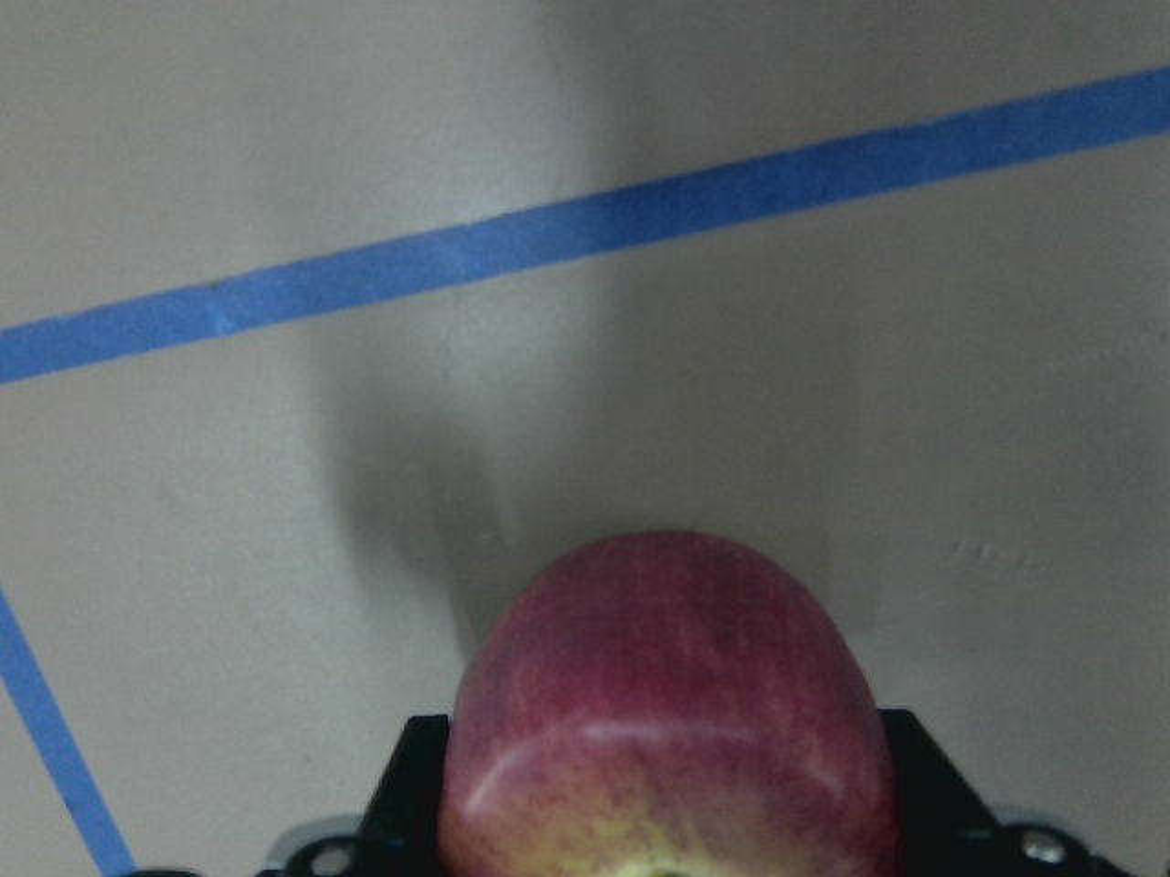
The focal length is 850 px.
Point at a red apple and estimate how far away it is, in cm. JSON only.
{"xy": [668, 717], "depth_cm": 11.9}
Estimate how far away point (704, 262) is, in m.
0.146
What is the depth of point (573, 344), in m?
0.152
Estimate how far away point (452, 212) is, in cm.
14.6
